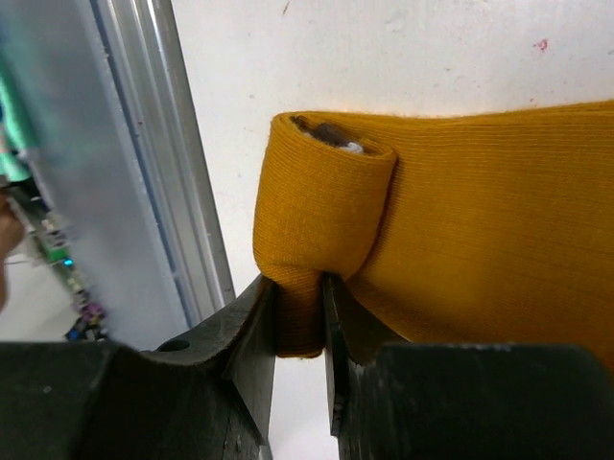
Suppose the short roll at (321,206) and the mustard sock at (480,249) trade spots. Would the short roll at (321,206) then be the one farther left in the image?
Answer: no
If someone named the wrong side of the mustard sock at (480,249) for the short roll at (321,206) from the camera's view, which side would the error say: left or right?
Answer: right
